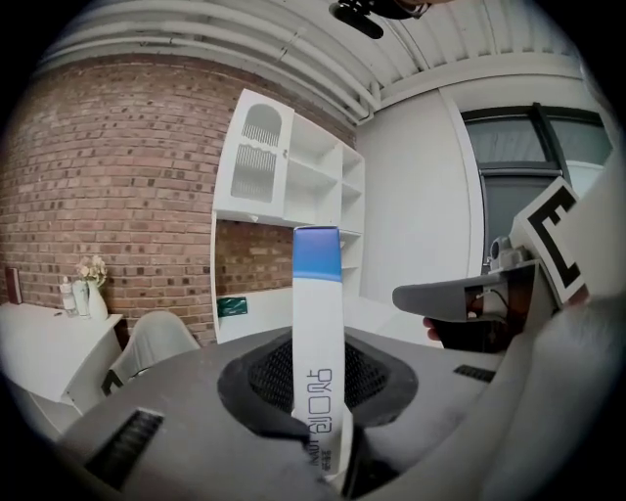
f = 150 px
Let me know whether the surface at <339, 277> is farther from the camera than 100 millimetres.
No
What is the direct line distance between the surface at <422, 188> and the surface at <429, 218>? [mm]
Approx. 276 millimetres
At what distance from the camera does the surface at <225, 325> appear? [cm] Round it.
Approx. 59 centimetres
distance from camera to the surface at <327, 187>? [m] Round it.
Approx. 1.02 metres
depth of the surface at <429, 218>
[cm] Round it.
Approx. 100 centimetres
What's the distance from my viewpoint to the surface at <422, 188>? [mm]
Approx. 1036 millimetres
